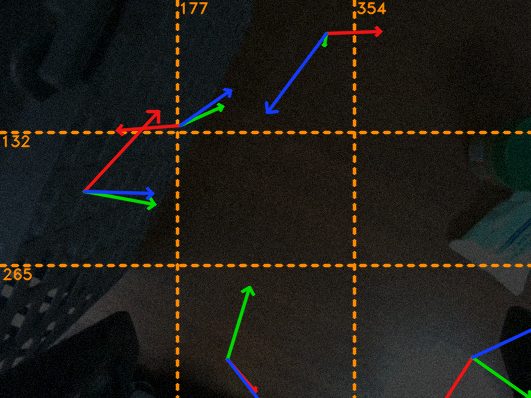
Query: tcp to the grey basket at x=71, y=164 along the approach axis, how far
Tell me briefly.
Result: Roughly 86 mm ahead of the tips.
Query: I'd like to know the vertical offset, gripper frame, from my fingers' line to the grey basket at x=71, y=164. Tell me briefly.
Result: Target offset 13 mm up.
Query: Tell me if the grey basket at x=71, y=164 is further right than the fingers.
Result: No
